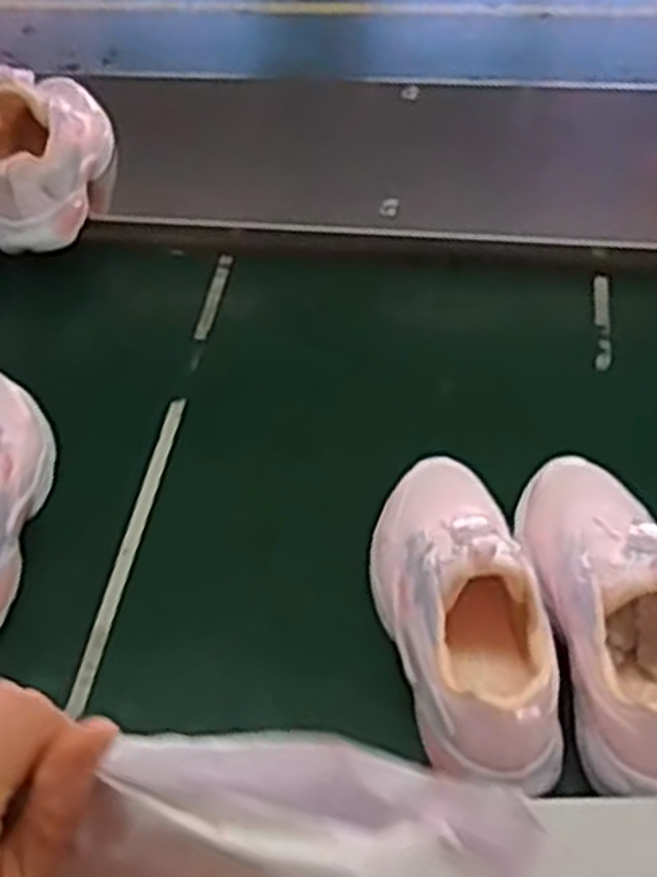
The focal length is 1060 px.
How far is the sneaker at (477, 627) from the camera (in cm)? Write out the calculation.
Opposite edges: (419, 461), (535, 795)
Physical size across the line of sight: about 20.7 cm
Size in pixels = sqrt((535 - 419)^2 + (795 - 461)^2) = 354 px
Distance from the camera = focal length * physical size / size in pixels = 1060 * 20.7 / 354 = 62.0 cm
